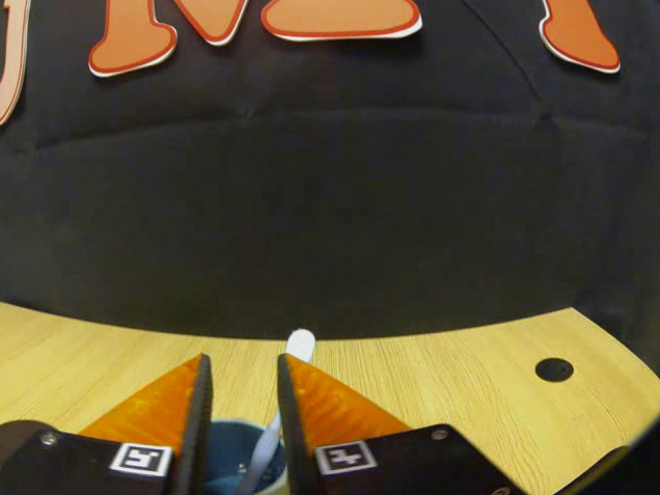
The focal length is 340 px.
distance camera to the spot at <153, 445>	0.068 meters.
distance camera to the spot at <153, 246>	0.340 meters.
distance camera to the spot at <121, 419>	0.077 meters.
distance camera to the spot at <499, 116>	0.278 meters.
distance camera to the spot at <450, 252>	0.340 meters.
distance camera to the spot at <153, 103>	0.270 meters.
